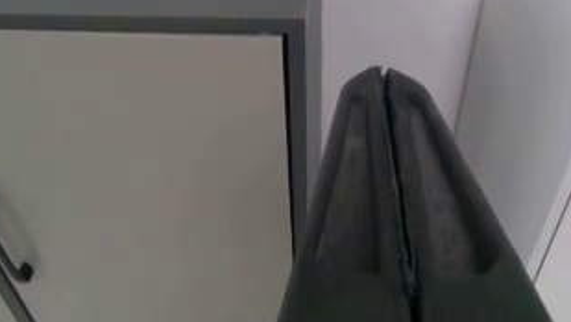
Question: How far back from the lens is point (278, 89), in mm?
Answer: ~333mm

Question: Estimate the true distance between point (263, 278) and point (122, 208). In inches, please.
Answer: ~4.6in

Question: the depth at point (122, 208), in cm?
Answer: ~42.3cm

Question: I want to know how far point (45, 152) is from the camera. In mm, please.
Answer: ~389mm

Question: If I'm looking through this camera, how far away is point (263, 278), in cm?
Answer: ~47.1cm

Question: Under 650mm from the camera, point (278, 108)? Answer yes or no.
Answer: yes

